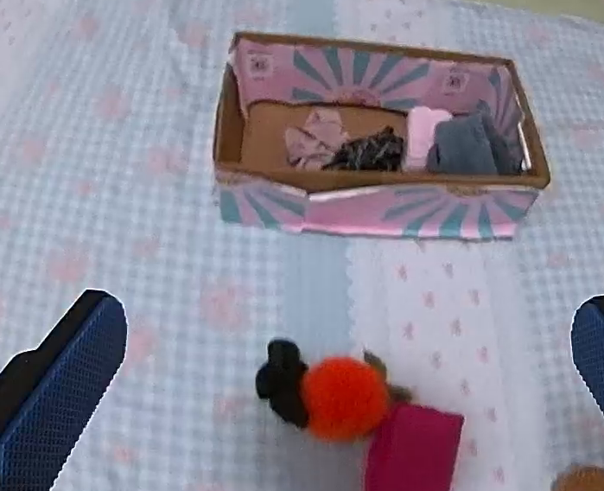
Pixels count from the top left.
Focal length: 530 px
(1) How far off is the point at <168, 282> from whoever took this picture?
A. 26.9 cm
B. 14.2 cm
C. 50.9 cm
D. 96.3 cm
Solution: C.
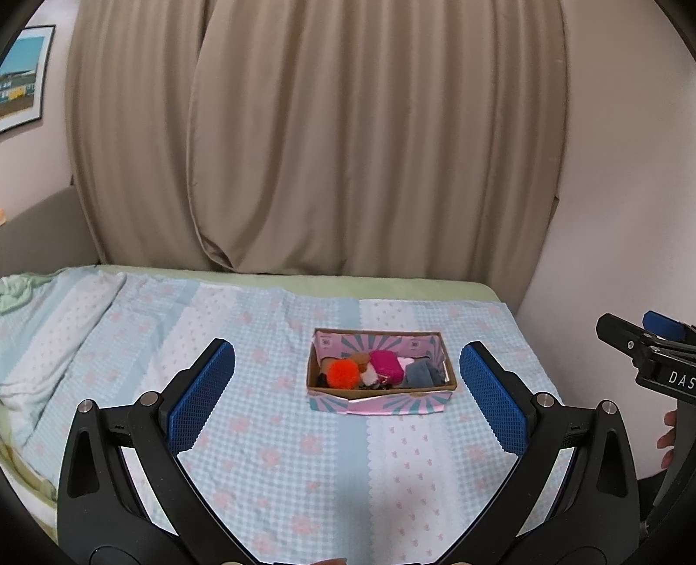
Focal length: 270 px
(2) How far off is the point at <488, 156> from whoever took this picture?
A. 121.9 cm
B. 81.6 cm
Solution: B.
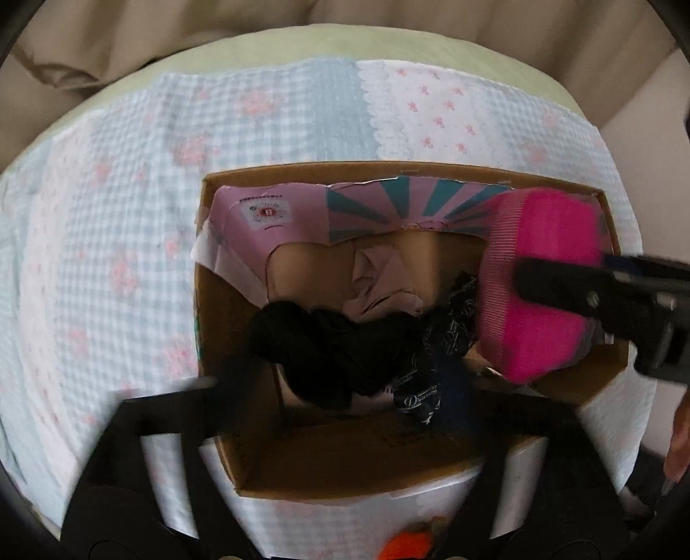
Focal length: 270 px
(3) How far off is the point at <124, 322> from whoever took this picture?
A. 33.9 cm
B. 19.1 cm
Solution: B.
